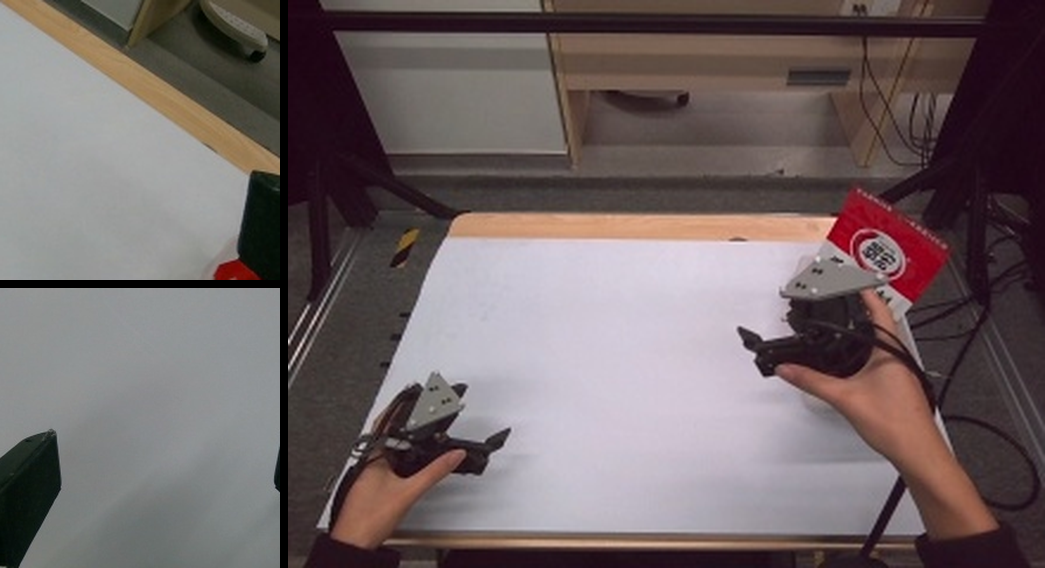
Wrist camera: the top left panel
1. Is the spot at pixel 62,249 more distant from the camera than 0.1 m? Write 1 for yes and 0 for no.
1
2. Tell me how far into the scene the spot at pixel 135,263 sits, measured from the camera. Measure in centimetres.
33.5
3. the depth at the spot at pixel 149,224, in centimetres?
36.8
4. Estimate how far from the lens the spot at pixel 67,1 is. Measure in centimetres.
166.1
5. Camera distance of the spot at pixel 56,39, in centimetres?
53.6
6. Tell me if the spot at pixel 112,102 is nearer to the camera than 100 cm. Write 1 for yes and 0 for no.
1
